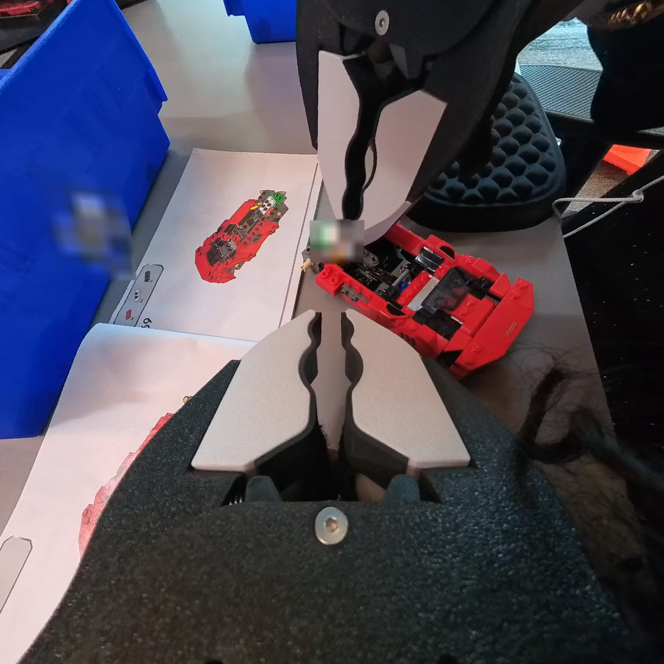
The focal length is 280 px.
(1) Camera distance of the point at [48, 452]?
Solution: 16.0cm
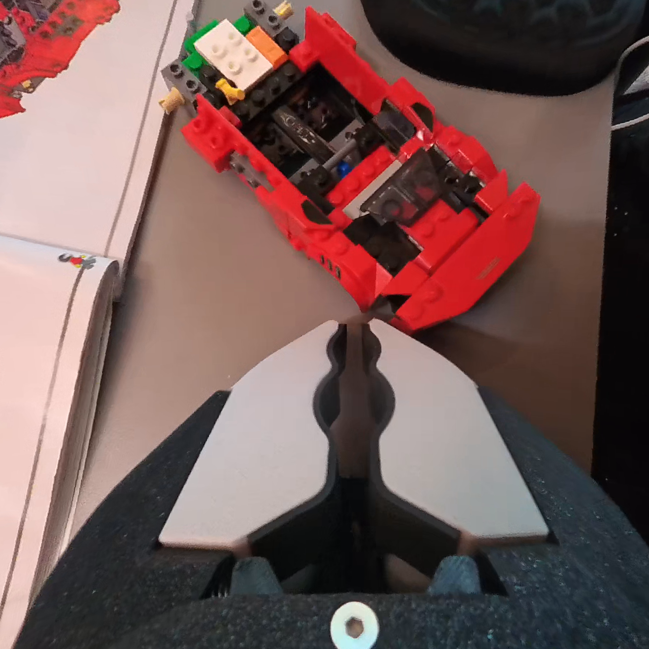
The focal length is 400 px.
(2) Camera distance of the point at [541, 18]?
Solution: 16.1cm
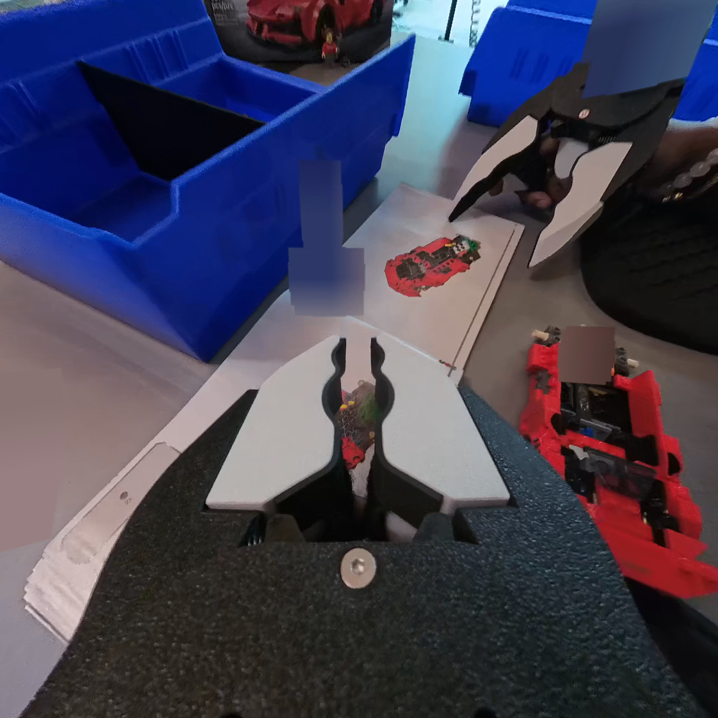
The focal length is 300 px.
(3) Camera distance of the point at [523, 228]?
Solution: 27.5cm
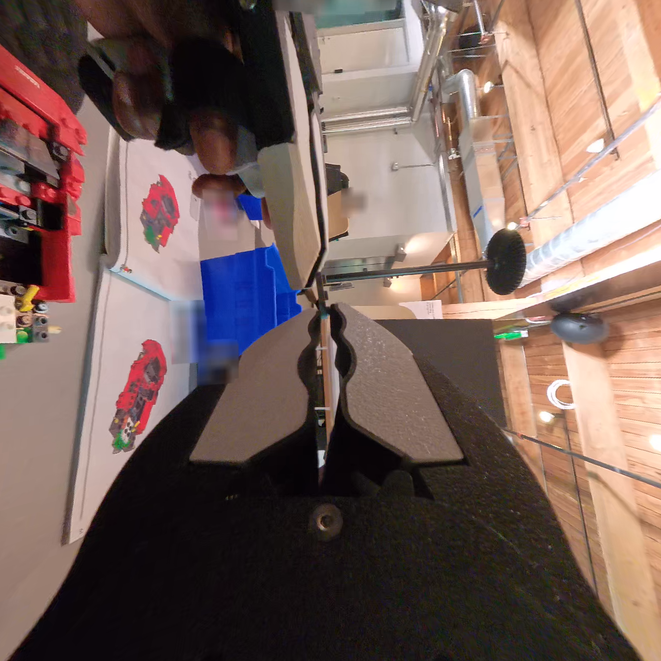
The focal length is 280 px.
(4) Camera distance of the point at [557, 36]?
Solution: 301.5cm
